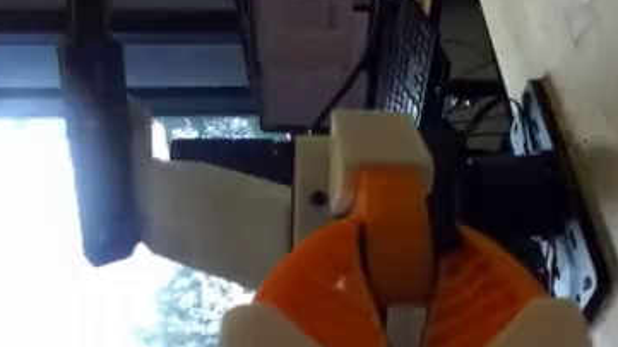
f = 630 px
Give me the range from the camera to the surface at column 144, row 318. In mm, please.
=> The camera is 2997 millimeters from the surface at column 144, row 318.
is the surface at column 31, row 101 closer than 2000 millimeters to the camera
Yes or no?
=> No.
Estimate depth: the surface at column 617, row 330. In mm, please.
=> About 369 millimeters.
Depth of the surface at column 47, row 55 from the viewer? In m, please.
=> I'd estimate 3.652 meters.
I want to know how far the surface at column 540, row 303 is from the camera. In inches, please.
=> Approximately 5.1 inches.
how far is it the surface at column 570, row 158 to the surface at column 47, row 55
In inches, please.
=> Roughly 143.0 inches.
